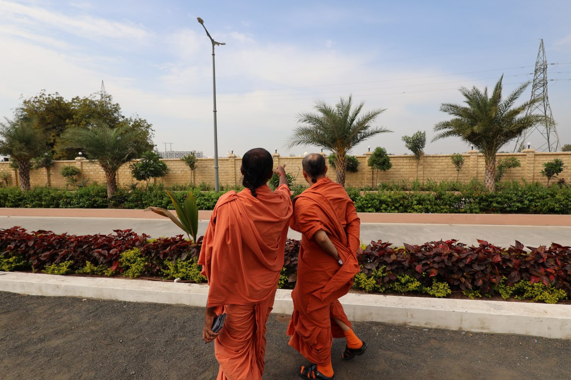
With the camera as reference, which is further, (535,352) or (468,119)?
(468,119)

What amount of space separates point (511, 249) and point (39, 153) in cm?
1953

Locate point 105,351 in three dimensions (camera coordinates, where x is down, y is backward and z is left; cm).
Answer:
(124, -246, 137)

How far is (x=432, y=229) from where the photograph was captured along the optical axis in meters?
7.37

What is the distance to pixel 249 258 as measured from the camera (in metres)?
1.73

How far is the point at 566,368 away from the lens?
2.16m

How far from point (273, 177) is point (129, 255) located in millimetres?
8850

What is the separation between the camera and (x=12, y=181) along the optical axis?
895 inches

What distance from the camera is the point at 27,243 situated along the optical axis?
160 inches

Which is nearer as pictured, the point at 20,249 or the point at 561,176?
the point at 20,249

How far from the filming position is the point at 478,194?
26.9 feet

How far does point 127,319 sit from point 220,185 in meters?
16.6

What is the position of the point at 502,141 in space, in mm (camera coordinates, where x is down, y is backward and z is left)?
(-1686, -10962, -7551)

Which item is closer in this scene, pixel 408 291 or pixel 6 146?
pixel 408 291

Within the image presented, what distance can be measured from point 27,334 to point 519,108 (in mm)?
13073

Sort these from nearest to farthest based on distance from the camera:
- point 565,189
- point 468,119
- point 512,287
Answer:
point 512,287 → point 565,189 → point 468,119

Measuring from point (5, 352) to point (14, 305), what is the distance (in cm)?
100

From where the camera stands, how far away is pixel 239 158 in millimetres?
20372

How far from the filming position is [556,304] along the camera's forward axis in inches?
106

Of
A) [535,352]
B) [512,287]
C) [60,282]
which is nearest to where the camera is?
[535,352]

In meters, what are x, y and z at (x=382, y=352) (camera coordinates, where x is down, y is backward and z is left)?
(1.23, -2.40, -0.74)

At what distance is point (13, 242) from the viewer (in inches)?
162

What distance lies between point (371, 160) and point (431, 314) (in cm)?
1533
